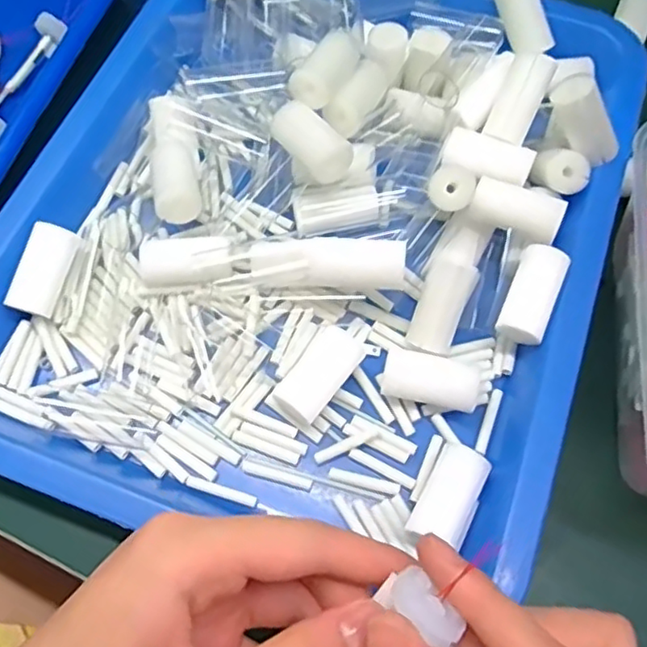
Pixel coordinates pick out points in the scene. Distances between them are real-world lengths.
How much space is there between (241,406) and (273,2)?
21.7cm

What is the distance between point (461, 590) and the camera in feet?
0.550

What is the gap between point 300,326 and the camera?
0.298 meters

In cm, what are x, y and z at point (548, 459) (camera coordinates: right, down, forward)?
(8.7, 5.3, 24.8)

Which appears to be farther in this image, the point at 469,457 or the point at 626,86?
the point at 626,86

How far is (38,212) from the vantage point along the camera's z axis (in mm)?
296

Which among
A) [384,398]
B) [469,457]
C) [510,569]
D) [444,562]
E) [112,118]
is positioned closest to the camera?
[444,562]

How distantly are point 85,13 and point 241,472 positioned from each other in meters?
0.271

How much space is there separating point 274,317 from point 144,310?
61 mm

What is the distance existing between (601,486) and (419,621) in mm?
159

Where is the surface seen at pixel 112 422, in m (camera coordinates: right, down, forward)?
(-0.092, 0.043, 0.278)

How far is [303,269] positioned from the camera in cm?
28.1

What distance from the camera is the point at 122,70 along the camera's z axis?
32.9 cm

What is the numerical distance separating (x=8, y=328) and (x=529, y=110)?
26.1 centimetres

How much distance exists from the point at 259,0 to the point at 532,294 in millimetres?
212

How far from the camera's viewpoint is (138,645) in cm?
15.7

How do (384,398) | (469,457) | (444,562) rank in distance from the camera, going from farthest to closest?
(384,398)
(469,457)
(444,562)

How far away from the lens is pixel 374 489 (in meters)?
0.268

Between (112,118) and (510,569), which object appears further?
(112,118)

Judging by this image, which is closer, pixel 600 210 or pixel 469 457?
pixel 469 457

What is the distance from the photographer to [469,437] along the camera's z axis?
11.00 inches

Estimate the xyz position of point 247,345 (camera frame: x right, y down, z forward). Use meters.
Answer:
(-0.035, 0.010, 0.290)

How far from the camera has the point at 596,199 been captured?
11.66 inches
